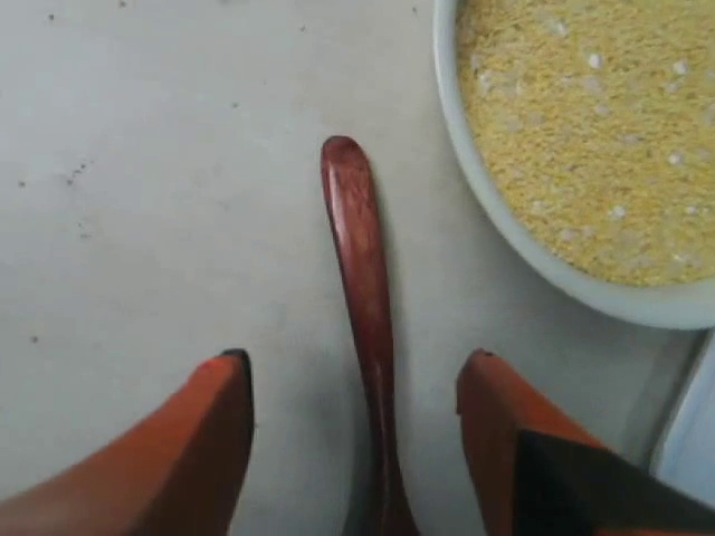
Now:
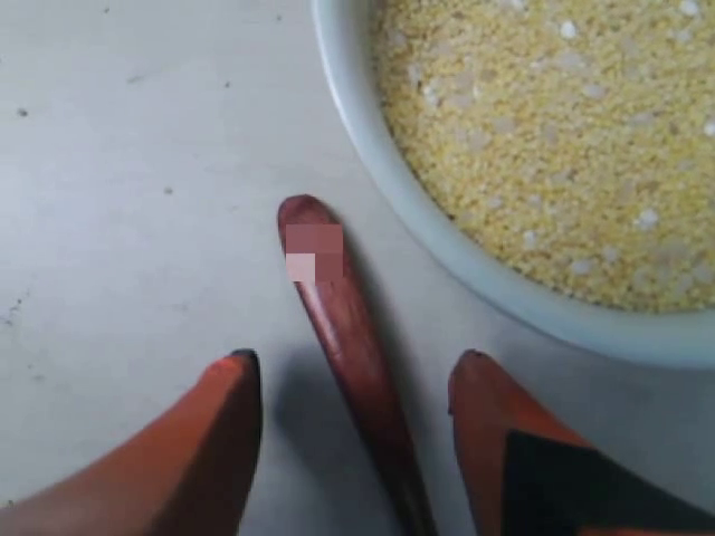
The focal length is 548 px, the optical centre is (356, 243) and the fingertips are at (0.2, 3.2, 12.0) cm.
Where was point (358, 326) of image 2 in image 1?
[372, 253]
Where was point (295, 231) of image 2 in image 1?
[337, 168]
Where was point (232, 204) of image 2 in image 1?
[285, 129]
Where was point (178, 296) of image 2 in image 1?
[219, 192]
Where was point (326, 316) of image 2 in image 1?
[348, 240]
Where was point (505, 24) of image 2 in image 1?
[549, 43]
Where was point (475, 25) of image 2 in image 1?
[527, 37]
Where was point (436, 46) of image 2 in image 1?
[494, 45]
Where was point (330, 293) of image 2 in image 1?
[355, 222]
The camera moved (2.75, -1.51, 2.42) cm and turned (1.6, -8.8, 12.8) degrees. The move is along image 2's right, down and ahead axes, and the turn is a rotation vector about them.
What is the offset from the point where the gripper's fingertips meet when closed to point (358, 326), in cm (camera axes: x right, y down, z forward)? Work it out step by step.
In image 1: (372, 253)
Lens distortion: small
Without the rotation = (372, 253) rotated by (-1.6, 8.8, -12.8) degrees = (460, 255)
Disparity in x = 460 - 358 = 102 px
Pixels from centre = 460 - 356 = 104 px
Depth = (focal length × move right - pixels from centre × move ahead) / disparity = (548 × 2.75 - 104 × 2.42) / 102 = (1507 - 251.68) / 102 = 1255.32 / 102 = 12.3 cm
Right of the camera = (x - centre x) × depth / focal length = (358 - 356) × 12.3 / 548 = 0.0 cm
Down from the camera = (y - centre y) × depth / focal length = (326 - 243) × 12.3 / 548 = 1.9 cm
Offset = (right, down, depth) - fingertips = (0.0, 1.9, 12.3) - (0.2, 3.2, 12.0) = (-0.2, -1.3, 0.3) cm
Is that point where the fingertips would close? maybe
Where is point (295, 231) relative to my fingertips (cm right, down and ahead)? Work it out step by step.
In image 1: (337, 168)
Lens distortion: small
Without the rotation = (337, 168) rotated by (-1.6, 8.8, -12.8) degrees = (406, 180)
Disparity in x = 406 - 295 = 111 px
Pixels from centre = 406 - 356 = 50 px
Depth = (focal length × move right - pixels from centre × move ahead) / disparity = (548 × 2.75 - 50 × 2.42) / 111 = (1507 - 121) / 111 = 1386 / 111 = 12.5 cm
Right of the camera = (x - centre x) × depth / focal length = (295 - 356) × 12.5 / 548 = -1.4 cm
Down from the camera = (y - centre y) × depth / focal length = (231 - 243) × 12.5 / 548 = -0.3 cm
Offset = (right, down, depth) - fingertips = (-1.4, -0.3, 12.5) - (0.2, 3.2, 12.0) = (-1.6, -3.5, 0.5) cm
Is that point where the fingertips would close? no
